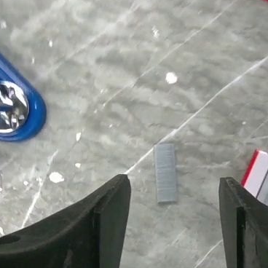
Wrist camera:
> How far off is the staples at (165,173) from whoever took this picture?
7.6 inches
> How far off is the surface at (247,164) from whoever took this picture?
7.9 inches
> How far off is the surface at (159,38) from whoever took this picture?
7.9 inches
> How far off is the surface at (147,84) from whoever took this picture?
7.9 inches
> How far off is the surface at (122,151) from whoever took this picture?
8.0 inches
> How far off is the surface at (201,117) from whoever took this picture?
7.9 inches
